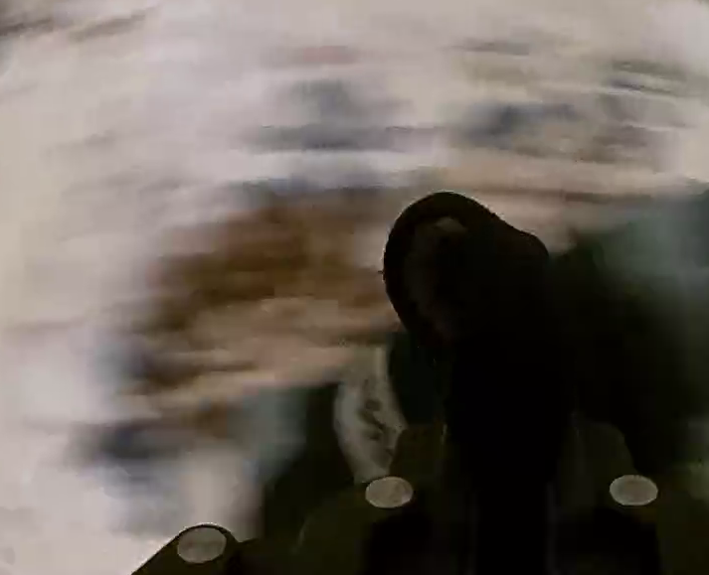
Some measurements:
Depth to the point at x=563, y=113, please. Give it in cm.
30.2
In this picture, how far from the camera is the point at x=517, y=155 (cm)?
29.9
From where this photo was taken, how far away is the point at x=186, y=154 (cm)?
31.4
How far is the point at x=563, y=113 located from the point at x=2, y=148 (cm)?
33.3
Any idea how far the point at x=371, y=76 is from the point at x=423, y=31 (cm)?
4.3
Camera-to-point at x=371, y=76 range (cm)?
32.1
